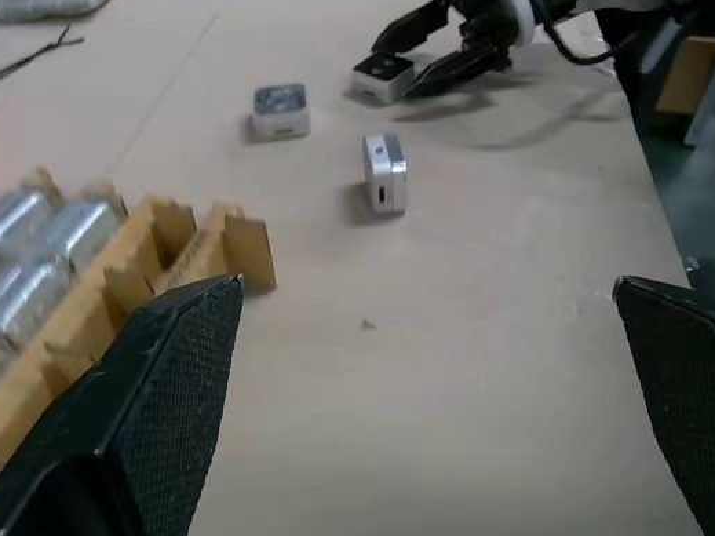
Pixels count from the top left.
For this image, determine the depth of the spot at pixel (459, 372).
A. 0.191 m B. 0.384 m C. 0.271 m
C.
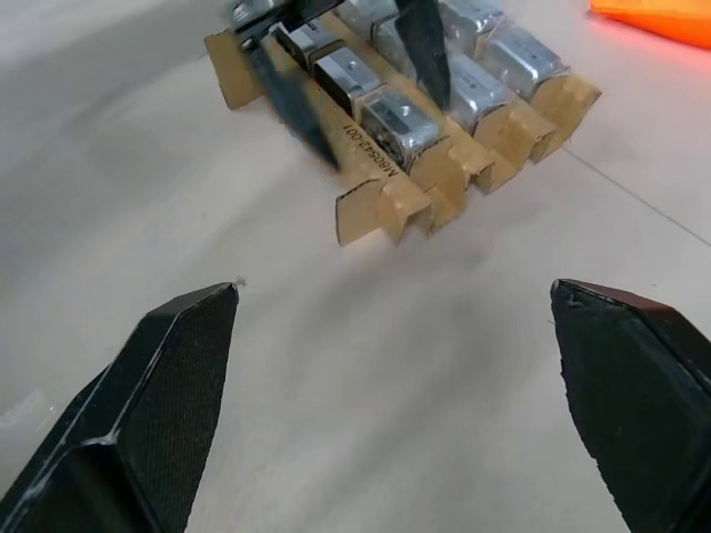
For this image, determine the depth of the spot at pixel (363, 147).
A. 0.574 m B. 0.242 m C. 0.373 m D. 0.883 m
B.
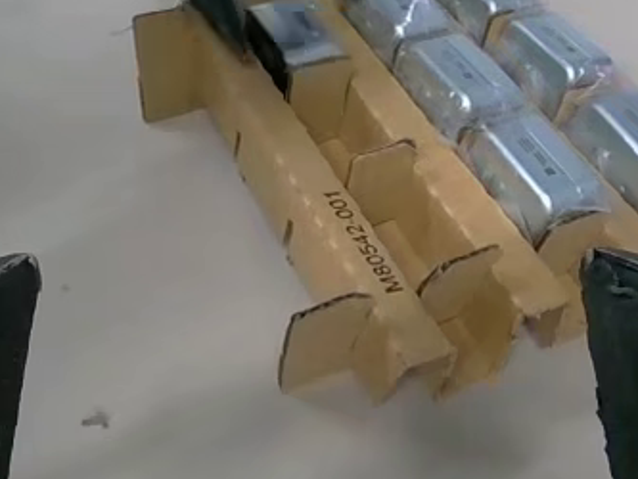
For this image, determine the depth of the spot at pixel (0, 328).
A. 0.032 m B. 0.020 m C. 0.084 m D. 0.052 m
C.
